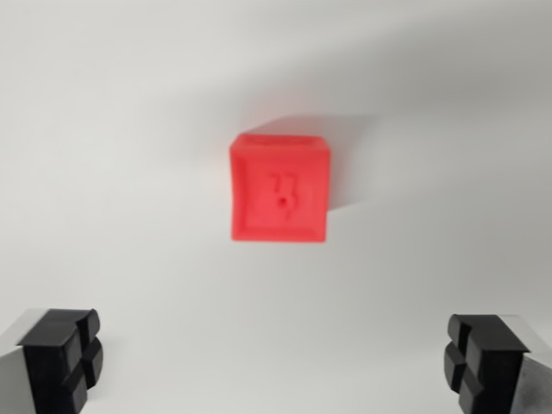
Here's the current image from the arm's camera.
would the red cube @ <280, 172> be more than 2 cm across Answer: yes
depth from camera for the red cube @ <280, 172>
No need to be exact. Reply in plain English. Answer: The distance between the camera and the red cube @ <280, 172> comes out to 24 cm.
